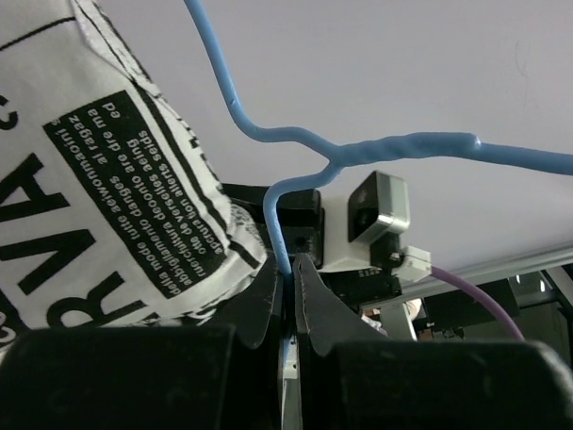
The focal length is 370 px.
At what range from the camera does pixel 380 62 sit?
589 mm

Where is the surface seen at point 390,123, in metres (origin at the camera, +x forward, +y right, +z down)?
(0.639, 0.181, -0.160)

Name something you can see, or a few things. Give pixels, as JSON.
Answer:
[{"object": "trousers", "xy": [93, 176]}, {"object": "blue wire", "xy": [274, 225]}]

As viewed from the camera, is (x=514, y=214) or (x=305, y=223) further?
(x=514, y=214)

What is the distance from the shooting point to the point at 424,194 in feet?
2.341

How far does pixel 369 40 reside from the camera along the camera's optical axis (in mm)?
575

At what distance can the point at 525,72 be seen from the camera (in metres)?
0.575

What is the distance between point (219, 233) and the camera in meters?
0.199

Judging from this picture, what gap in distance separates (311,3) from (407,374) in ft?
2.047

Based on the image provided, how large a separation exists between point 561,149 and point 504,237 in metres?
0.197

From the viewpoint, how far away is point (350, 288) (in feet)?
1.000

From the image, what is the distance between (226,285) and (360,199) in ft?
0.373

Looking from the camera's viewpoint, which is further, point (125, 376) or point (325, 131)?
point (325, 131)

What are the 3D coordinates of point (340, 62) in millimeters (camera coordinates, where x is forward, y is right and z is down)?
(596, 88, -247)

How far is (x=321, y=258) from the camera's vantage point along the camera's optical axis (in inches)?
10.15

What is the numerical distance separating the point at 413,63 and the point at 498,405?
0.640 meters

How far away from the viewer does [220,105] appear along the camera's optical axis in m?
0.652

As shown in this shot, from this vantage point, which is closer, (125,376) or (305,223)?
(125,376)
